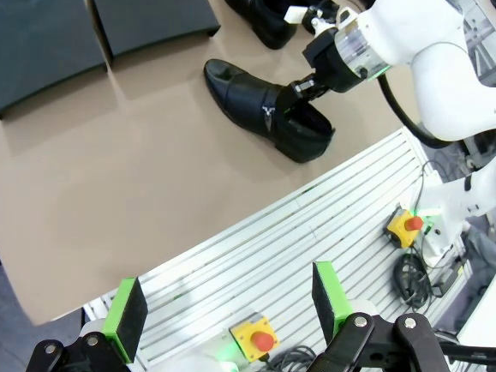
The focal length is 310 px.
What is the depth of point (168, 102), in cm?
55.4
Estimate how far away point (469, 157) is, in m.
2.00
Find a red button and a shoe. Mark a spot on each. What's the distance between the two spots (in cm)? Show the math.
Red button: at (260, 339), depth ~ 54.5 cm
Shoe: at (301, 132), depth ~ 51.1 cm
Offset in the image plane ~ 38.8 cm
Depth offset = 54.5 - 51.1 = 3.4 cm
Straight-line distance = sqrt(offset in the image plane**2 + depth offset**2) = sqrt(38.8**2 + 3.4**2) = 38.9 cm
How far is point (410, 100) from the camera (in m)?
0.74
